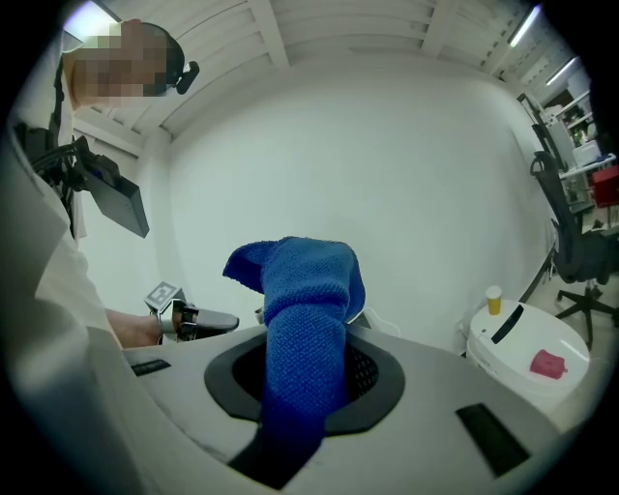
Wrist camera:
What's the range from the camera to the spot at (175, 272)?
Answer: Around 97.6 cm.
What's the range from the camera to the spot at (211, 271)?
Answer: Around 91.6 cm.
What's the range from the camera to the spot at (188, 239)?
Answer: Around 93.4 cm.
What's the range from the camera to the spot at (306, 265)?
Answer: Around 8.1 cm.
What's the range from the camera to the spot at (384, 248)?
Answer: Around 78.7 cm.
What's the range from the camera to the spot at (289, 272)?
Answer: Around 8.0 cm.
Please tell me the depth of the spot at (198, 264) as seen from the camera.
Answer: Around 92.8 cm.
